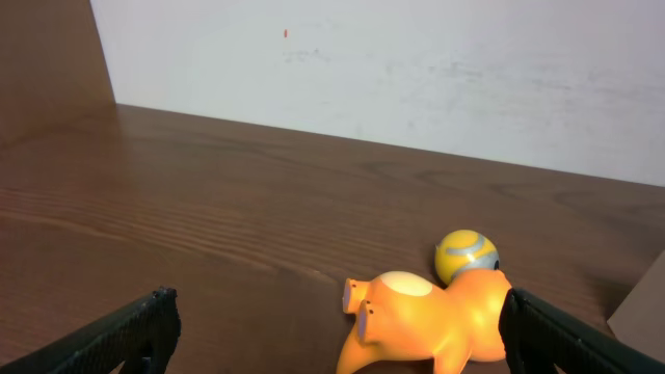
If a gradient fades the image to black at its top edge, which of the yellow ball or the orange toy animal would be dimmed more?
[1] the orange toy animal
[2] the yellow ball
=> 2
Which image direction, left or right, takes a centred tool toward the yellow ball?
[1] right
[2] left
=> 1
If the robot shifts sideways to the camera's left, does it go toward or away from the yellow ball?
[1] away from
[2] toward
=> 1
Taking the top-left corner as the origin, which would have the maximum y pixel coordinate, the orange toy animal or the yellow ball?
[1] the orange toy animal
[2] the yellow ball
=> 1
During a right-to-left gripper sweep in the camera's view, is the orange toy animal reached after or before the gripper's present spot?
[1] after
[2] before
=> 2
